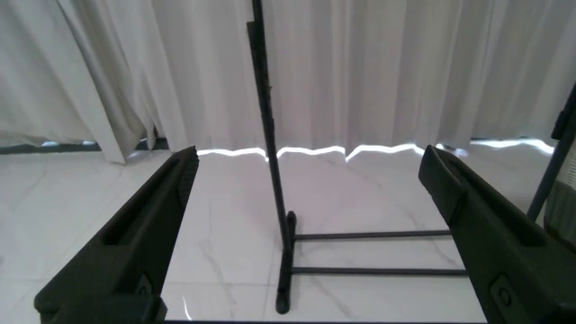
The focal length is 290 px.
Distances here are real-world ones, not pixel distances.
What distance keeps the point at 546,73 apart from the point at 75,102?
2.233 m

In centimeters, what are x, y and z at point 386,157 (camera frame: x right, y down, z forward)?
(51.0, -3.4, 149.7)

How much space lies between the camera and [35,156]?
173.4 centimetres

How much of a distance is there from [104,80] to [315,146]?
43.72 inches

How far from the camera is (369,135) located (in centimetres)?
154.1

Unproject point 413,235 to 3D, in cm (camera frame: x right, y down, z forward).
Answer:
(44.9, 25.5, 103.3)

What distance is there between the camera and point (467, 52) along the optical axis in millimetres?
1249

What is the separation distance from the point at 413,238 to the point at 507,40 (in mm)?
945

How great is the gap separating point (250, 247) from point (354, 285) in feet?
1.244

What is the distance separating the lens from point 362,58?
4.363 feet

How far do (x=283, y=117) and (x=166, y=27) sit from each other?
0.680 metres

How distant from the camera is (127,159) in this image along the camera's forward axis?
5.289ft

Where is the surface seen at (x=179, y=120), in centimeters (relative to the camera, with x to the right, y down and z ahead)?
(-56.8, -23.0, 154.2)

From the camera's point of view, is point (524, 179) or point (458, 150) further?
point (458, 150)

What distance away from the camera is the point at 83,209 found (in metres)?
1.290

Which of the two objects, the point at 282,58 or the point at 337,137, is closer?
the point at 282,58

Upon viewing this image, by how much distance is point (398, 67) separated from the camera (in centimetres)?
132.9

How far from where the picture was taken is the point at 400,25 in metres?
1.240

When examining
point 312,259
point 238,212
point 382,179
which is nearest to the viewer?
point 312,259

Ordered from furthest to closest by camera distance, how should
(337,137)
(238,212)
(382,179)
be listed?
(337,137)
(382,179)
(238,212)

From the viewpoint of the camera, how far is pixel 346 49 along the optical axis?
1.295 m

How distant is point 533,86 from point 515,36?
28.4 cm

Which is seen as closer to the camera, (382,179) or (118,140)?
(382,179)
